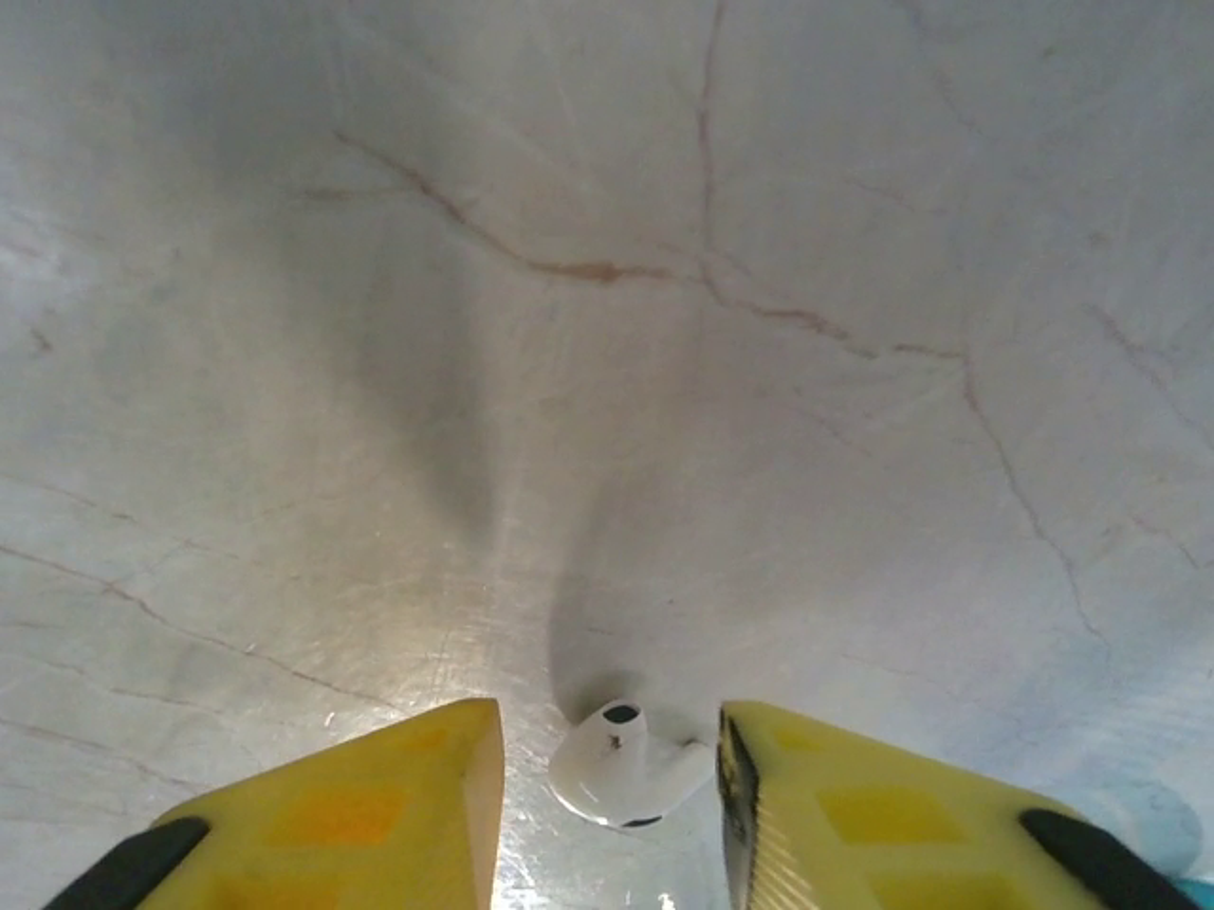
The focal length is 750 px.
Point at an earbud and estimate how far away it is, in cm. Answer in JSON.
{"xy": [613, 776], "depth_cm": 10.2}
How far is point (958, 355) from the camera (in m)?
0.084
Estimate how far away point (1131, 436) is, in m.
0.103
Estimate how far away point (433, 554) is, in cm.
8.2
